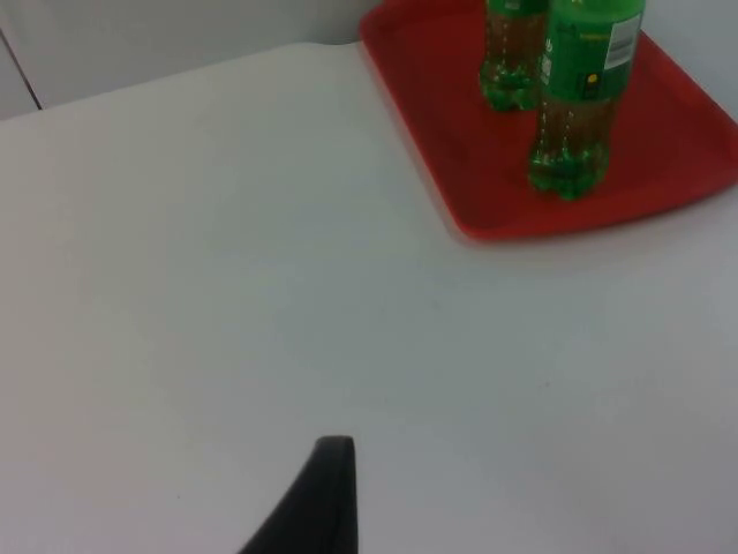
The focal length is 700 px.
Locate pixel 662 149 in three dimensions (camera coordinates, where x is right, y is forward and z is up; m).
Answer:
(0.242, 0.598, 0.118)

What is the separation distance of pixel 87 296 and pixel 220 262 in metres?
0.102

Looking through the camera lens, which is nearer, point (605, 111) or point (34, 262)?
point (605, 111)

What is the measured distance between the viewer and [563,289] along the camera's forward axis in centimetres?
51.2

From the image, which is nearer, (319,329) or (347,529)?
(347,529)

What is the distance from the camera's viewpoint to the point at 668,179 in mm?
573

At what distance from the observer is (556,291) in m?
0.511

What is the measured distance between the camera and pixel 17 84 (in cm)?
67.4

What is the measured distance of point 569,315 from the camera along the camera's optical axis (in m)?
0.497

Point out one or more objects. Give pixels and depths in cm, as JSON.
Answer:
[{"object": "tray", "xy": [449, 139], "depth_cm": 62.7}]

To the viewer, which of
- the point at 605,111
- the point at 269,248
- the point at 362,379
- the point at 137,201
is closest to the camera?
the point at 362,379

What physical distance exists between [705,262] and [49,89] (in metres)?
0.604

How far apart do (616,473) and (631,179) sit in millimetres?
262

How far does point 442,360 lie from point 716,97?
382mm

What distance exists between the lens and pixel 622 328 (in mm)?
486

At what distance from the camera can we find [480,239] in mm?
549

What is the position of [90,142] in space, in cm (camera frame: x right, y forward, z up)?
(-26.3, 66.4, 13.7)

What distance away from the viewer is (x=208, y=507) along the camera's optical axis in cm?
42.3
